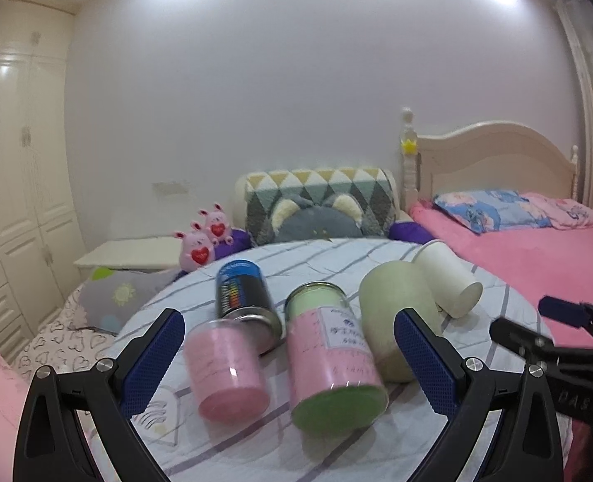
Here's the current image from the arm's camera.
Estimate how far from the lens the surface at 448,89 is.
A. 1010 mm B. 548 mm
A. 1010 mm
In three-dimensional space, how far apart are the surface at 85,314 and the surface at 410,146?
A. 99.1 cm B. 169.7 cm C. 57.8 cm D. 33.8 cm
B. 169.7 cm
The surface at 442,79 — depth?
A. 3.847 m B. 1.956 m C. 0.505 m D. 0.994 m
D. 0.994 m
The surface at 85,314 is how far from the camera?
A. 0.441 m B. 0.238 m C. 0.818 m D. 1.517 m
C. 0.818 m
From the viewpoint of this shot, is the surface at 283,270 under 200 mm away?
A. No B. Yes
A. No
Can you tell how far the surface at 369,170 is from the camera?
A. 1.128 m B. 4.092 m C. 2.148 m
A. 1.128 m
